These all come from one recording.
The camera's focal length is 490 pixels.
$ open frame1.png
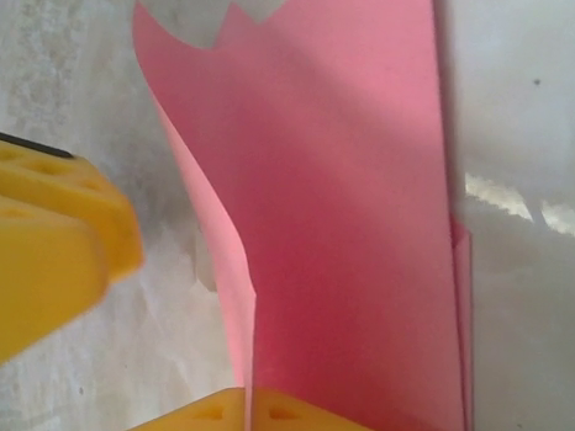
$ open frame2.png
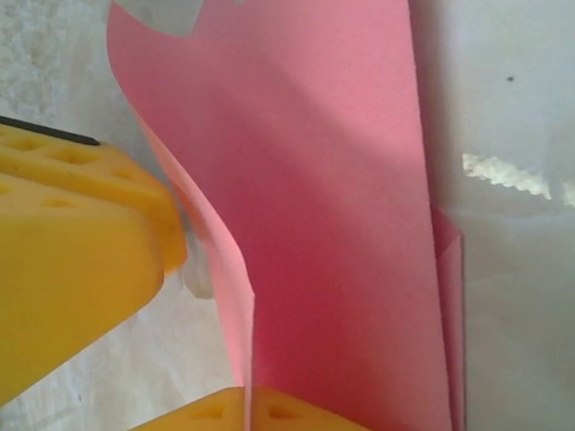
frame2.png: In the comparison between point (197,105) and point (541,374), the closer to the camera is point (541,374).
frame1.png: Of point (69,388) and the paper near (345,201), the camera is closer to the paper near (345,201).
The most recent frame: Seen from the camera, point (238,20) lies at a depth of 11 cm.
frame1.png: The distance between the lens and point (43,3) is 31 cm.
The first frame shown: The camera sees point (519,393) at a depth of 7 cm.
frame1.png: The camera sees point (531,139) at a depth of 7 cm.
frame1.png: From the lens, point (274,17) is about 12 cm away.
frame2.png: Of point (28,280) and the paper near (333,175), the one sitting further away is the paper near (333,175).
